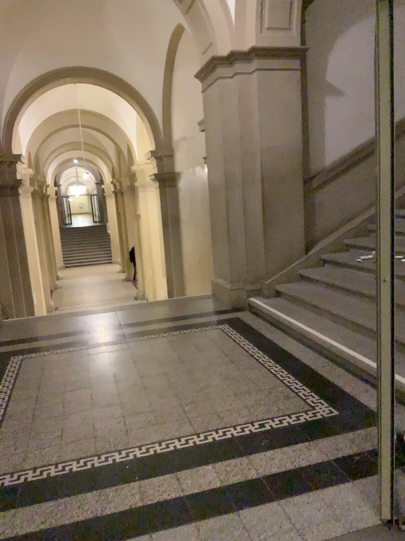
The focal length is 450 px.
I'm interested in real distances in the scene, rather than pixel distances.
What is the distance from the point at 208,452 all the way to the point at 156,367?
1.38 m

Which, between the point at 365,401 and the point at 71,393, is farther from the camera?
the point at 71,393

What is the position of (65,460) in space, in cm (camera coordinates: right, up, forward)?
(-77, -111, 254)

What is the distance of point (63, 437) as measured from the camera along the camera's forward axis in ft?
9.18

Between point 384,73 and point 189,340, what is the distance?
10.8 ft

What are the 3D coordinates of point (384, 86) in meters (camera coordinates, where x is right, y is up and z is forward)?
(0.68, 0.66, 1.66)

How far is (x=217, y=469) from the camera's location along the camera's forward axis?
2.37 meters

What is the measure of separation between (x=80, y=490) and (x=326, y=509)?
121 centimetres

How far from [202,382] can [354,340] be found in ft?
4.45

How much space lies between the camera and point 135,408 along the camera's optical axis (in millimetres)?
3133

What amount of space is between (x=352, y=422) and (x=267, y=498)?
2.89 feet

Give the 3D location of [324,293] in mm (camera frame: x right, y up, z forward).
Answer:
(1321, -312, 4809)

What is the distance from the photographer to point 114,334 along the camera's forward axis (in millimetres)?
4859

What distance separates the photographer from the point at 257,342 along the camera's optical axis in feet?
14.2

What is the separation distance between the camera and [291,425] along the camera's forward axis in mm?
2783

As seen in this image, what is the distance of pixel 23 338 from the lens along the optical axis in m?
4.91

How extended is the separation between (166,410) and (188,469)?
2.32 ft

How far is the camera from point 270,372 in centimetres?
360

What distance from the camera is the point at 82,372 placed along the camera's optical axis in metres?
3.85
